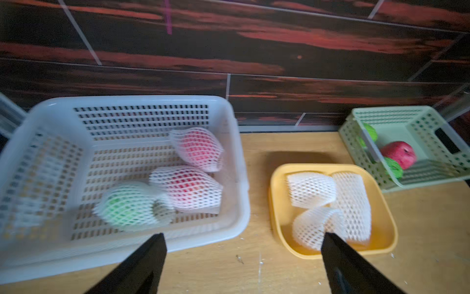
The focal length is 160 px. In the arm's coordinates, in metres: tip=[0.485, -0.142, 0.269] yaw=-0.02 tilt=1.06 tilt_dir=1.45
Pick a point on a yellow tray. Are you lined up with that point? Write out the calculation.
Yellow tray: pixel (384, 233)
Going straight down, the gripper lands at: (216, 257)
Error right in the image ≈ 0.317 m
Error up in the image ≈ 0.034 m
Image right, in the arm's axes = (cos(yaw), sin(yaw)) = (cos(-0.02), sin(-0.02)) = (1.000, -0.020)
Image up, in the arm's axes = (-sin(yaw), cos(yaw)) = (0.020, 1.000)
Move = error right × image right + error up × image up = 0.317 × (1.000, -0.020) + 0.034 × (0.020, 1.000) = (0.318, 0.028) m
Target = tip + move = (0.485, -0.142) + (0.318, 0.028) = (0.803, -0.114) m
Distance to move = √(0.318² + 0.028²) = 0.319 m
Lined up (within 0.02 m)? 0.319 ≥ 0.02, so no
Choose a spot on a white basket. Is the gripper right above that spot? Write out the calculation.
White basket: pixel (84, 144)
Going straight down, the gripper lands at: (216, 257)
Error right in the image ≈ -0.296 m
Error up in the image ≈ 0.189 m
Image right, in the arm's axes = (cos(yaw), sin(yaw)) = (cos(-0.02), sin(-0.02)) = (1.000, -0.020)
Image up, in the arm's axes = (-sin(yaw), cos(yaw)) = (0.020, 1.000)
Move = error right × image right + error up × image up = -0.296 × (1.000, -0.020) + 0.189 × (0.020, 1.000) = (-0.292, 0.195) m
Target = tip + move = (0.485, -0.142) + (-0.292, 0.195) = (0.193, 0.053) m
Distance to move = √((-0.292)² + 0.195²) = 0.351 m
Lined up (within 0.02 m)? 0.351 ≥ 0.02, so no
